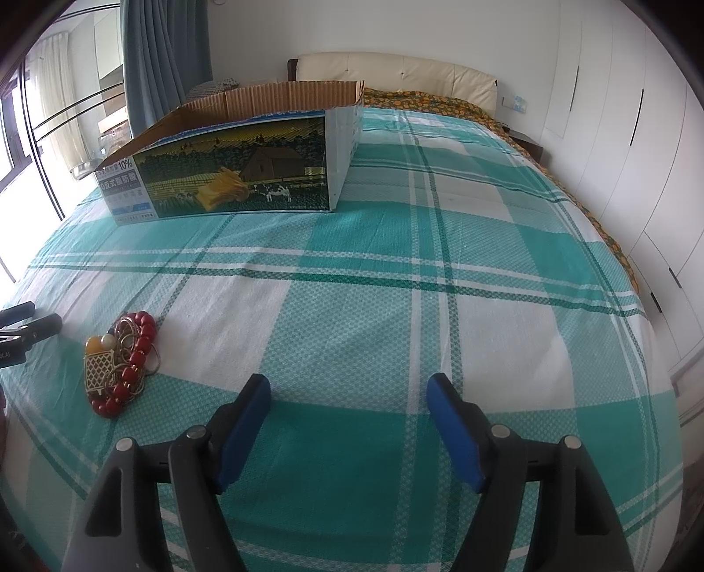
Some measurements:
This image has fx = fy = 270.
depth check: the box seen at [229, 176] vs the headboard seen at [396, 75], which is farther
The headboard is farther.
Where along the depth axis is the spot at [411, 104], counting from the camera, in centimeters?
154.3 centimeters.
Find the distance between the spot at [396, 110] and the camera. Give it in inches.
Depth: 20.6 inches.
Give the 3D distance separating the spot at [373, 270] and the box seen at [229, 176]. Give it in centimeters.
Estimated: 14.1 centimeters.
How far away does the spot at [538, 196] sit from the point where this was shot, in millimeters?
Roughly 251 millimeters from the viewpoint.
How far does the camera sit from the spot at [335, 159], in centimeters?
18.1 centimeters from the camera.
